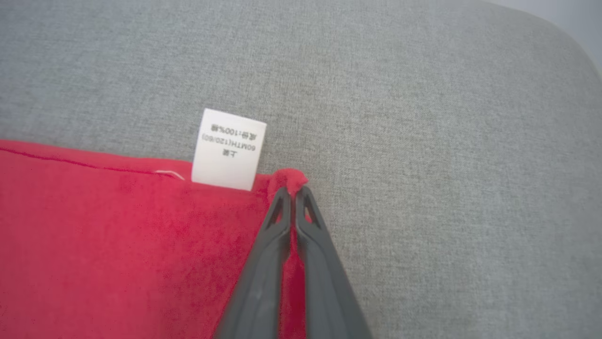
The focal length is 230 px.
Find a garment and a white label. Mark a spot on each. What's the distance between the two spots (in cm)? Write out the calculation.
Garment: pixel (126, 238), depth ≈ 9.7 cm
White label: pixel (231, 133), depth ≈ 9.1 cm
Gap in the image plane ≈ 6.4 cm
Depth gap = 9.7 - 9.1 = 0.6 cm
Distance = sqrt(gap in the image plane^2 + depth gap^2) = sqrt(6.4^2 + 0.6^2) = 6.4 cm
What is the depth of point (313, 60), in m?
0.140
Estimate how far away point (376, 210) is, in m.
0.115
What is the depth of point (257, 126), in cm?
9.4
